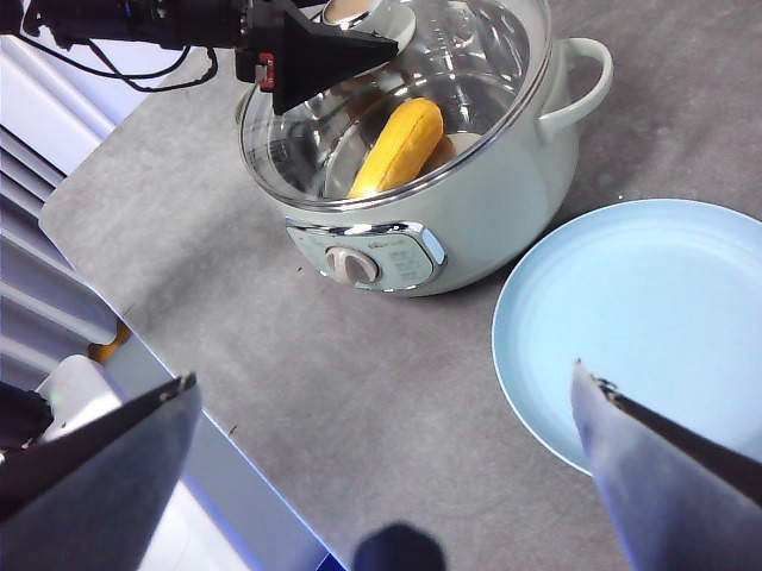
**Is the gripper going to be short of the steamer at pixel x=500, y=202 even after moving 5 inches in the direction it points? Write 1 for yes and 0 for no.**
1

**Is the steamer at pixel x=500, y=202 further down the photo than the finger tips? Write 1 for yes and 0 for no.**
0

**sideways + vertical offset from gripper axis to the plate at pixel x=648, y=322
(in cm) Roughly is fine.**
right: 17 centimetres and down: 8 centimetres

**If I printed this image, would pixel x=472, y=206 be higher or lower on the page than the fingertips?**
higher

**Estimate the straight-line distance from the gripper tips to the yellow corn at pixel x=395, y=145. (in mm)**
318 millimetres

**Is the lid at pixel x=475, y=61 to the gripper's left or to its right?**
right

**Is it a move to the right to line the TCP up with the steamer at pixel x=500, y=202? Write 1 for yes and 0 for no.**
1

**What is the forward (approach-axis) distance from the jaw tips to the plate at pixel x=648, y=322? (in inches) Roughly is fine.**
8 inches

